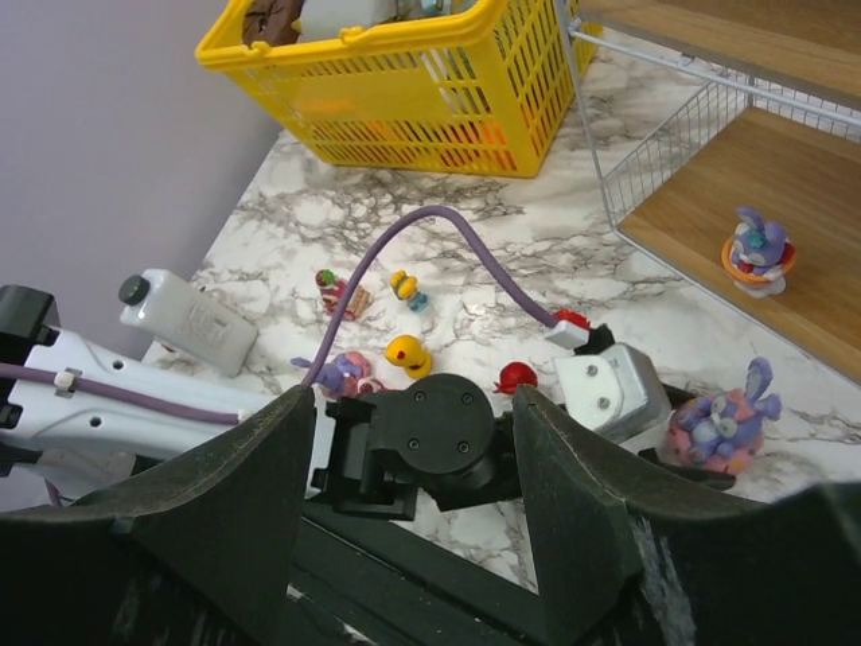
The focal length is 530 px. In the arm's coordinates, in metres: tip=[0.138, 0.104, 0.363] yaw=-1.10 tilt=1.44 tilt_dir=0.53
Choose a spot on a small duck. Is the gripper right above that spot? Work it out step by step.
Small duck: at (408, 287)
Going straight down, the gripper lands at: (618, 558)
Error right in the image ≈ -0.168 m
Error up in the image ≈ 0.287 m
Image right, in the arm's axes = (cos(yaw), sin(yaw)) = (cos(-1.10), sin(-1.10)) = (0.454, -0.891)
Image up, in the arm's axes = (-sin(yaw), cos(yaw)) = (0.891, 0.454)
Move = error right · image right + error up · image up = -0.168 · (0.454, -0.891) + 0.287 · (0.891, 0.454) = (0.179, 0.280) m
New position = tip + move = (0.138, 0.104) + (0.179, 0.280) = (0.317, 0.384) m
Distance to move = √(0.179² + 0.280²) = 0.332 m
Lined up (within 0.02 m)? 0.332 ≥ 0.02, so no
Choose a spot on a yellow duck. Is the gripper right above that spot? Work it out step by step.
Yellow duck: at (408, 355)
Going straight down, the gripper lands at: (618, 558)
Error right in the image ≈ -0.165 m
Error up in the image ≈ 0.200 m
Image right, in the arm's axes = (cos(yaw), sin(yaw)) = (cos(-1.10), sin(-1.10)) = (0.454, -0.891)
Image up, in the arm's axes = (-sin(yaw), cos(yaw)) = (0.891, 0.454)
Move = error right · image right + error up · image up = -0.165 · (0.454, -0.891) + 0.200 · (0.891, 0.454) = (0.103, 0.238) m
New position = tip + move = (0.138, 0.104) + (0.103, 0.238) = (0.241, 0.342) m
Distance to move = √(0.103² + 0.238²) = 0.259 m
Lined up (within 0.02 m)? 0.259 ≥ 0.02, so no
